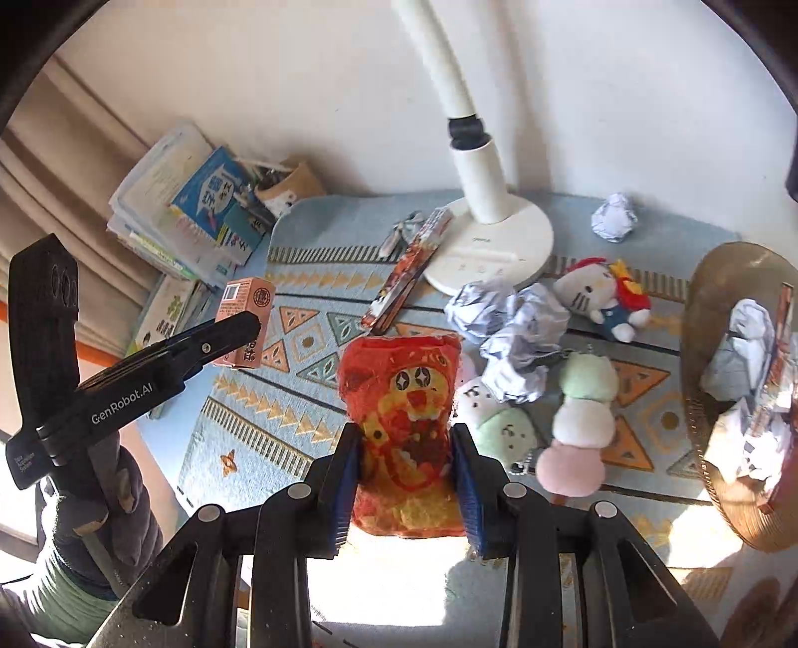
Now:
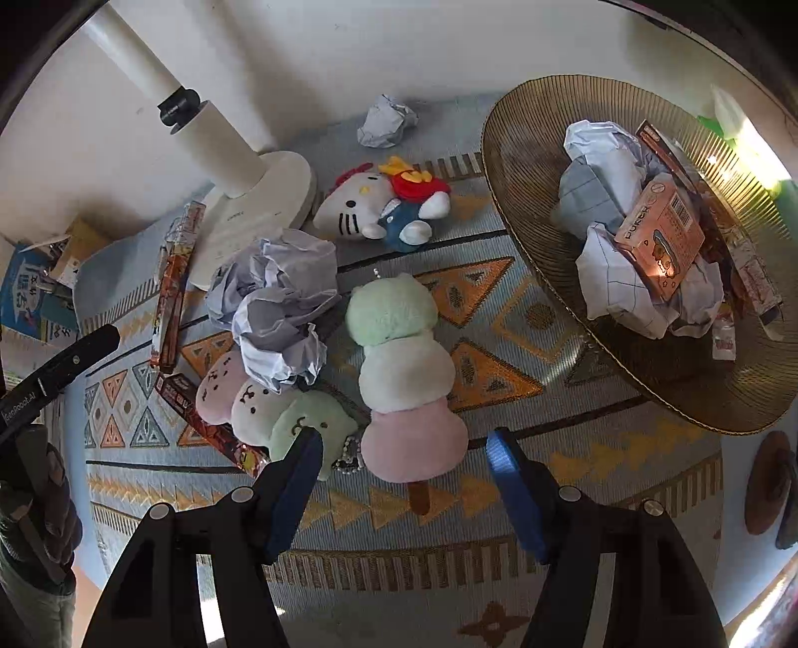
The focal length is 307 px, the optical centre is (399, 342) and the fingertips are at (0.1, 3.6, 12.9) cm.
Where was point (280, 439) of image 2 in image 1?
[489, 433]
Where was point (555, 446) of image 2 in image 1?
[642, 509]
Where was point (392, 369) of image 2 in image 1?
[579, 418]
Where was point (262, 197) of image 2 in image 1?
[508, 236]
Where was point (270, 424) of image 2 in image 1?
[482, 420]
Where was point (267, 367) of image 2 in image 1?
[508, 383]
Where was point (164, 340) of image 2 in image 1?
[385, 310]
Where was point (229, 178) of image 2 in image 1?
[485, 206]
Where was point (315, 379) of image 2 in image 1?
[527, 402]
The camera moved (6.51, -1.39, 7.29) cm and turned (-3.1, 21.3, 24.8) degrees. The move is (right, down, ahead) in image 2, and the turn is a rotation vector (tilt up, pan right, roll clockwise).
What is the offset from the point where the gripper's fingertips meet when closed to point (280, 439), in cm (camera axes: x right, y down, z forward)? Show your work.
Same point in image 1: (489, 433)
Lens distortion: too large to triangulate
Estimated depth ≈ 15.2 cm
Right of the camera ≈ -6.5 cm
Down from the camera ≈ 5.3 cm
Offset = (right, down, depth) - fingertips = (-6.5, 5.3, 15.2) - (0.1, 3.6, 12.9) = (-6.6, 1.7, 2.3) cm
Is that point where the fingertips would close? no
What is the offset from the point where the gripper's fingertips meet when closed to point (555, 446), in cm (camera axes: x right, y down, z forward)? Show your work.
Same point in image 1: (642, 509)
Lens distortion: significant, but it mostly cancels in the depth
Corrected for the turn = (642, 509) rotated by (3.1, -21.3, -24.8) degrees = (525, 388)
Parallax in y = 388 - 446 = -58 px
Pixels from centre = 388 - 342 = 46 px
Depth = (focal length * move down - pixels from centre * move ahead) / parallax = (307 * (-1.39) - 46 * 7.29) / (-58) = (-426.73 - 335.34) / (-58) = -762.07 / (-58) = 13.1 cm
Right of the camera ≈ 7.7 cm
Down from the camera ≈ 5.1 cm
Offset = (right, down, depth) - fingertips = (7.7, 5.1, 13.1) - (0.1, 3.6, 12.9) = (7.6, 1.5, 0.2) cm
Is that point where the fingertips would close? no
